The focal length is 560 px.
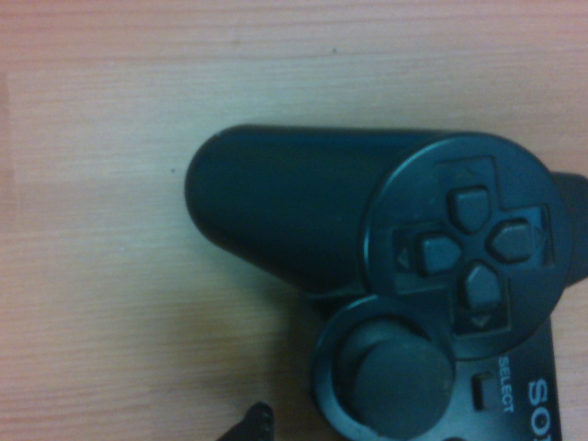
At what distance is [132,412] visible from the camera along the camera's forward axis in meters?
0.149

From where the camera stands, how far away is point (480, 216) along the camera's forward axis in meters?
0.106

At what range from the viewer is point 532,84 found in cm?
14.7

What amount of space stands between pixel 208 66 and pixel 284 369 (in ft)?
0.269

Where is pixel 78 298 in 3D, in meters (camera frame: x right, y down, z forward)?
(-0.057, 0.022, 0.147)

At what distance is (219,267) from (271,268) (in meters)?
0.028

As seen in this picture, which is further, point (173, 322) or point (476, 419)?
point (173, 322)

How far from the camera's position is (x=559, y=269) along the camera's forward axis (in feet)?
0.371

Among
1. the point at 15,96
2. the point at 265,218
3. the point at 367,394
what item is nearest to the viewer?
the point at 367,394

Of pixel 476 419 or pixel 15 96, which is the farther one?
pixel 15 96

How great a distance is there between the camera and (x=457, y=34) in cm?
14.5

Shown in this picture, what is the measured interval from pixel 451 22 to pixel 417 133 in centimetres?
5.2

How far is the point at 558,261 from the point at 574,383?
0.191ft

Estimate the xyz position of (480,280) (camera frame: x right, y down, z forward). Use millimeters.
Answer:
(36, 13, 108)

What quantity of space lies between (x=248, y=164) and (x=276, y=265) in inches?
0.93

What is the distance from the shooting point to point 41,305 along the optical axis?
0.482 feet

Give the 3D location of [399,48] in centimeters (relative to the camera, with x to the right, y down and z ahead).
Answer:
(2.7, -4.3, 14.5)

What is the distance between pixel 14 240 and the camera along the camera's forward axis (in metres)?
0.146

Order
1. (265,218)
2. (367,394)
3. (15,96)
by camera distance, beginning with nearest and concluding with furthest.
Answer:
(367,394), (265,218), (15,96)

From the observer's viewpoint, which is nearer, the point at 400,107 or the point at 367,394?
the point at 367,394

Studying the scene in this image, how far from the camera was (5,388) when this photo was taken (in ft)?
0.486

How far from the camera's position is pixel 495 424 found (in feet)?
0.380

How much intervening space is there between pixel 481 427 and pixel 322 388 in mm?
37
